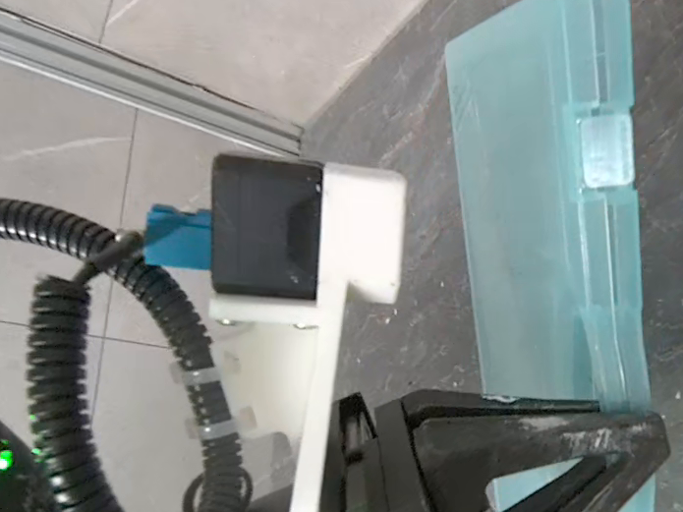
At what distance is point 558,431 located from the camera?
174mm

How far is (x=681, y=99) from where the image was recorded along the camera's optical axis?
0.327 meters

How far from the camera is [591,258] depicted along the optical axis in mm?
189

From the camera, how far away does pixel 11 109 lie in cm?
83.8

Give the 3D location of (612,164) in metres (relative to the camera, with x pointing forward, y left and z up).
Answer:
(0.186, -0.079, 0.025)

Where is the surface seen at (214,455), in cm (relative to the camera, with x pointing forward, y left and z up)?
(16.5, 2.9, -4.5)

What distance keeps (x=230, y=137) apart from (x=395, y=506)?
795 millimetres

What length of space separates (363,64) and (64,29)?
316 millimetres

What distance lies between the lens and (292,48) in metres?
0.790

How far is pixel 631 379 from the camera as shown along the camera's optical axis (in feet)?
0.618

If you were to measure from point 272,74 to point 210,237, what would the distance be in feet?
2.287

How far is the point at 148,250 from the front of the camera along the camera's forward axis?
170 mm

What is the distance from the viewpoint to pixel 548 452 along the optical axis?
0.172 metres

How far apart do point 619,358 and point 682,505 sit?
13.3 centimetres

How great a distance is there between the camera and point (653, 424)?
17.6cm

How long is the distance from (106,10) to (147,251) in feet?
2.271

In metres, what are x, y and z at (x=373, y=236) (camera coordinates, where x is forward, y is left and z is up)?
(0.159, -0.009, 0.004)
